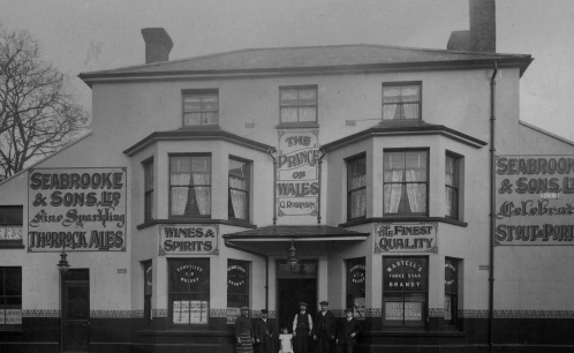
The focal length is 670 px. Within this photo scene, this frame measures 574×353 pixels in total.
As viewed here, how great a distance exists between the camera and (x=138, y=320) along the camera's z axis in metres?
18.0

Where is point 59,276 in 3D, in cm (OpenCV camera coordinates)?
(-635, 278, 1837)

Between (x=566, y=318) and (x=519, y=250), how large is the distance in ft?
6.73

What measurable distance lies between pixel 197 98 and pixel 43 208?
17.3 feet

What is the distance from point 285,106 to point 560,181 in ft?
24.4

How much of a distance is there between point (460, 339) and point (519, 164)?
4.80 metres

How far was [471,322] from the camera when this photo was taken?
17260mm

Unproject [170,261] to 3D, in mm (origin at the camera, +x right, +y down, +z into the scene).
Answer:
(-2991, 2165, 16939)

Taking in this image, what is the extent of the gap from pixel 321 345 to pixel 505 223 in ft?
18.9

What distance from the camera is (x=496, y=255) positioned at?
17486 mm

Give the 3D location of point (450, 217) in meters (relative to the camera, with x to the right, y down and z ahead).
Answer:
(4.16, 1.05, 17.17)

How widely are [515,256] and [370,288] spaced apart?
159 inches

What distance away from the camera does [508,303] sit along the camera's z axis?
684 inches

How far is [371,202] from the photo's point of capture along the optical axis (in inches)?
660

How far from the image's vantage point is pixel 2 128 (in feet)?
88.6

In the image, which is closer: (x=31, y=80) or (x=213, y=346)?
(x=213, y=346)

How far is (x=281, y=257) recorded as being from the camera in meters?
18.1

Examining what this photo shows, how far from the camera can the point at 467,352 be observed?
55.4 feet

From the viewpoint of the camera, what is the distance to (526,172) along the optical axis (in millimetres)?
17583

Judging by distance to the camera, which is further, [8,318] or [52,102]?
[52,102]
